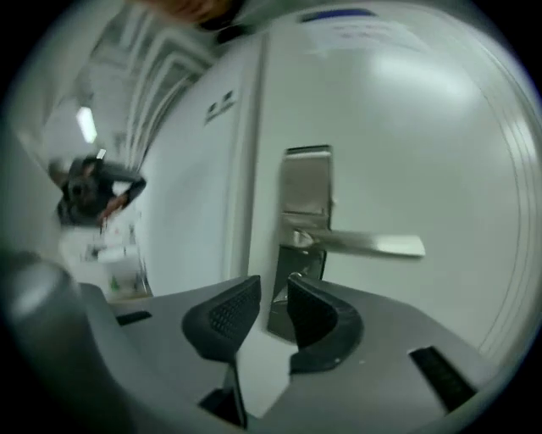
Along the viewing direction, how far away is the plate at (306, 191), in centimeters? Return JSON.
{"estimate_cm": 18.0}
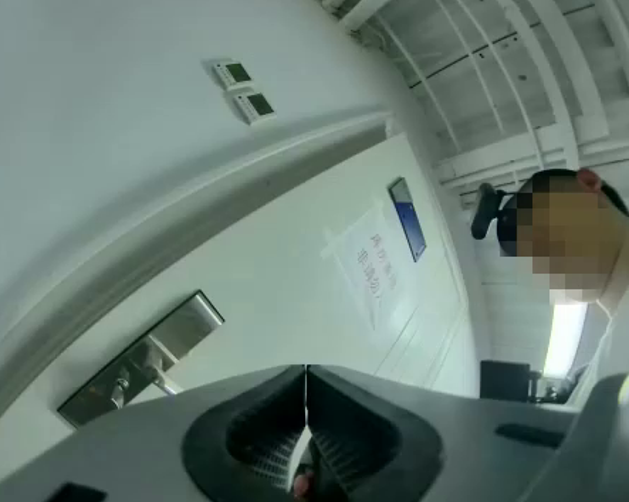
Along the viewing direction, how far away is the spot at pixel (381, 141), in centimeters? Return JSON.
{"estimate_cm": 70.8}
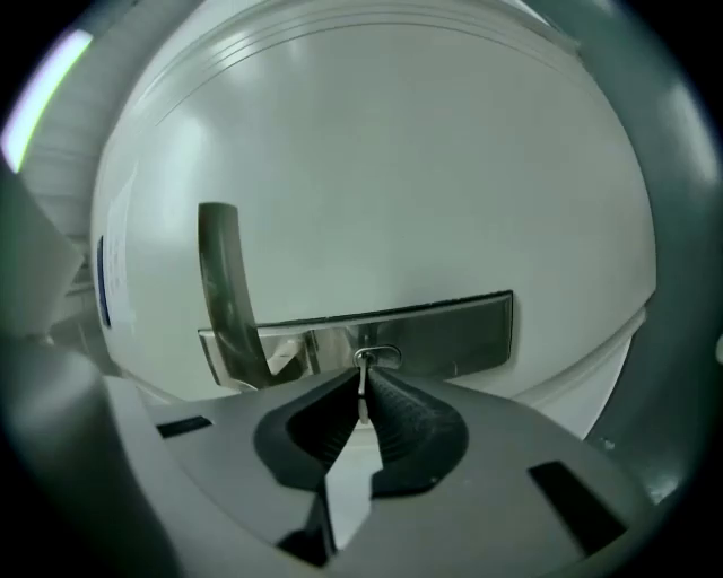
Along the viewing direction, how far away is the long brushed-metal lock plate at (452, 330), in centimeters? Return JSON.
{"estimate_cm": 13.7}
